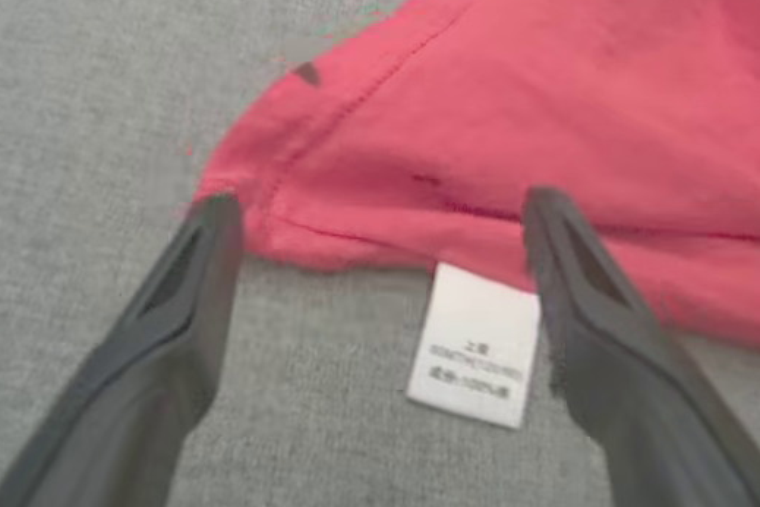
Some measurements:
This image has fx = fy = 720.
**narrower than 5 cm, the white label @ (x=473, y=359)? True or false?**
true

